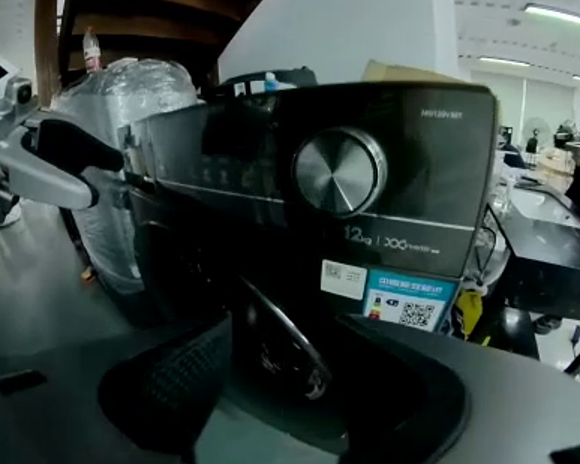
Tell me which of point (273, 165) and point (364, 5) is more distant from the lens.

Looks like point (364, 5).

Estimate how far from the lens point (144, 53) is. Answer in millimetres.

It's about 1162 millimetres away.

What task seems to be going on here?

Operating a washing machine

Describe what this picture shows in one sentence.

A gripper is in front of a dark front-loading washing machine with a silver dial and stickers, in an indoor room with a plastic-wrapped object on the left and cluttered tables on the right.

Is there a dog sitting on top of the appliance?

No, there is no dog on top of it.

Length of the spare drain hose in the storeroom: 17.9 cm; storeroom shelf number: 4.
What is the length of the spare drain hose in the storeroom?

The spare drain hose is 17.9 cm long.

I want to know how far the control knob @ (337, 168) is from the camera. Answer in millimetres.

Its depth is about 147 millimetres.

